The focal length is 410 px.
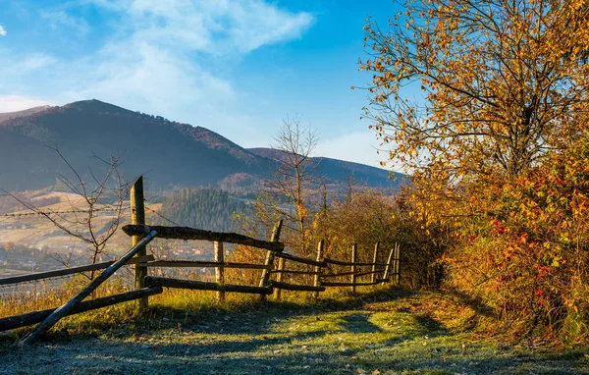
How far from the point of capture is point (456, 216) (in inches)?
339

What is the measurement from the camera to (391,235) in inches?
841

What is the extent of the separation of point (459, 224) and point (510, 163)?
70.9 inches

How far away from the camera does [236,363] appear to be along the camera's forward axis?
490cm

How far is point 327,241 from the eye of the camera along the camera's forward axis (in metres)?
20.6

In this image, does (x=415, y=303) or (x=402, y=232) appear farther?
(x=402, y=232)

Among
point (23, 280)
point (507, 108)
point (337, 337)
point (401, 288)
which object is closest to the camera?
point (23, 280)

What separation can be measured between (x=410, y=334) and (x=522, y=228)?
2759 mm

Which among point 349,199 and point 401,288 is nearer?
point 401,288

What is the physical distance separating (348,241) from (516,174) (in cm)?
1250

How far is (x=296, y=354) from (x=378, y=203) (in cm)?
1729

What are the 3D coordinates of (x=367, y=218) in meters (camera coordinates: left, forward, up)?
(-3.86, 21.45, -1.63)

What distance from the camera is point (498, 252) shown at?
766cm

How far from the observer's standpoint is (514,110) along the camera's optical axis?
8.79 m

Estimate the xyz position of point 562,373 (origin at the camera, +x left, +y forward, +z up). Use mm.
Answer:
(-3174, 4824, -2207)

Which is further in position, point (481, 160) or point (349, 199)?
point (349, 199)

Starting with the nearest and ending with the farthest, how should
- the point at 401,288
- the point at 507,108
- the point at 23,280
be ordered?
the point at 23,280 → the point at 507,108 → the point at 401,288

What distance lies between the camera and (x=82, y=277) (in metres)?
8.13

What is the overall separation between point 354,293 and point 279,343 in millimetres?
8832

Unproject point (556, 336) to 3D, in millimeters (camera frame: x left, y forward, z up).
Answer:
(-4273, 6641, -2429)

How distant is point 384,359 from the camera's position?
554cm

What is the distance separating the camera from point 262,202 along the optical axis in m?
20.0

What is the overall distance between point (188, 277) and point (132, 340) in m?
4.41
